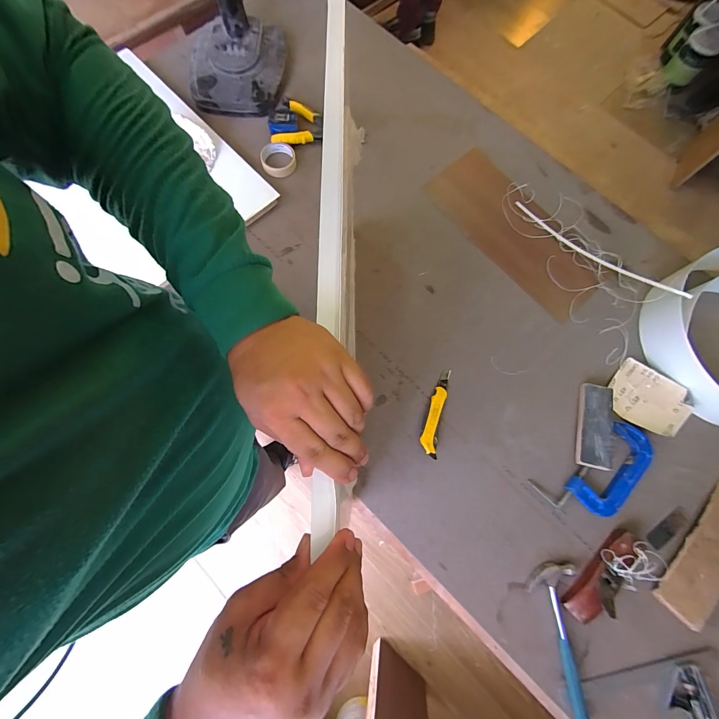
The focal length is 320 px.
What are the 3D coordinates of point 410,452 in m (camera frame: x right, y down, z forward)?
(0.104, 0.190, 0.656)

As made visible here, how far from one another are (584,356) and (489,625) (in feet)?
1.934

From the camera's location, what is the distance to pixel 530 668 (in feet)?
1.914

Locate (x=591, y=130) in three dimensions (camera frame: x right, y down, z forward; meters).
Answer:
(1.139, -1.124, 1.572)

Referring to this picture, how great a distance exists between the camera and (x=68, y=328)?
181 mm

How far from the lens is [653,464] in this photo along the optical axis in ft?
2.250

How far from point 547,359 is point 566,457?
8.49 inches

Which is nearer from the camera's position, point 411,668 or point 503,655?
point 503,655

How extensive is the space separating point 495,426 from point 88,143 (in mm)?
734

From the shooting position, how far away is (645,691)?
22.60 inches

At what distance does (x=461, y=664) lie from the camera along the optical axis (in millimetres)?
1074

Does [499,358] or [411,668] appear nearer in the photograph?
[499,358]

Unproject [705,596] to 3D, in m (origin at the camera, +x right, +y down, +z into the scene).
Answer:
(0.653, 0.448, 0.604)

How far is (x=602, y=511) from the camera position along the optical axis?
0.648m

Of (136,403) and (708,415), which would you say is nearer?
(136,403)

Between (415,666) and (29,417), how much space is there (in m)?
1.409

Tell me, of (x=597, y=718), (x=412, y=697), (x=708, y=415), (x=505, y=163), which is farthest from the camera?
(x=412, y=697)

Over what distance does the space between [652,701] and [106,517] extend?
930mm

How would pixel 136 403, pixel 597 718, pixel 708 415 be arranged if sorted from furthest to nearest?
pixel 708 415 → pixel 597 718 → pixel 136 403

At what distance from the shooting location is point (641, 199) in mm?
1335

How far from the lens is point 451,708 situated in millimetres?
1027

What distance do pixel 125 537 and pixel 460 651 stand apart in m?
1.329

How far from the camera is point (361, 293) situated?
0.763m
